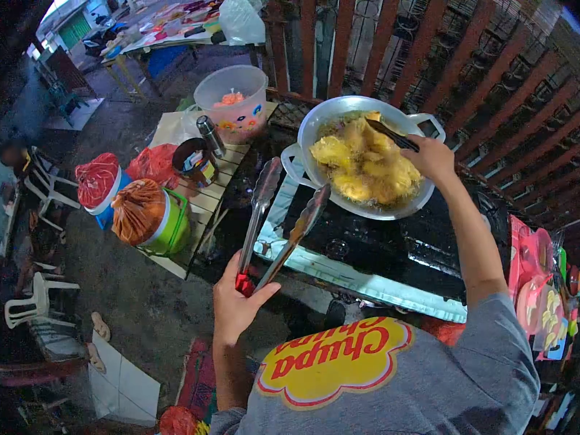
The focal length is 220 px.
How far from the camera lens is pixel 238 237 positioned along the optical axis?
129.8cm

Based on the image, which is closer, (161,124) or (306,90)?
(161,124)

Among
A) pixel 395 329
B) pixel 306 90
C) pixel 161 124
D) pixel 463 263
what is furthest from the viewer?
pixel 306 90

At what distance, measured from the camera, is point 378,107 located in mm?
495

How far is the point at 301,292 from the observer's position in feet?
3.989

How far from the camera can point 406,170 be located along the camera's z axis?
0.462 m

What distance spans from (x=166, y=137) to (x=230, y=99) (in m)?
0.389

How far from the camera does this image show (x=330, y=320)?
1158 millimetres

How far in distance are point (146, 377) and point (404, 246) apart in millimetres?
1835

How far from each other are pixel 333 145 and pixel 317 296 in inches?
37.87

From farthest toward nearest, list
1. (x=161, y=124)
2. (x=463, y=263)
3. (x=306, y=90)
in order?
(x=306, y=90) → (x=161, y=124) → (x=463, y=263)

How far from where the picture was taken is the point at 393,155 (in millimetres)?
470

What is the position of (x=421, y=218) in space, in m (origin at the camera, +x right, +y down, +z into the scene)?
(0.324, 0.000, 0.481)

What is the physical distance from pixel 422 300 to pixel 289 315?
32.08 inches

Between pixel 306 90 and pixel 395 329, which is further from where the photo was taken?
pixel 306 90

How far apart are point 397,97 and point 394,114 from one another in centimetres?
78.4

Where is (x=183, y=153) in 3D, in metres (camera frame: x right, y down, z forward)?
(-0.460, -0.279, 0.858)

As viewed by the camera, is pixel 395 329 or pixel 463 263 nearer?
pixel 395 329

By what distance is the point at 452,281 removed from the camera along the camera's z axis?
47.1 centimetres

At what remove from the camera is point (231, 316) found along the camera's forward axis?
11.13 inches

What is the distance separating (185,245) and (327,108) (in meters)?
0.711

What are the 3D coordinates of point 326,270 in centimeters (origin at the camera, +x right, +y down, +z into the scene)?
(9.6, 14.0, 57.8)

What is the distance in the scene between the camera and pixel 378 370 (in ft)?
0.609
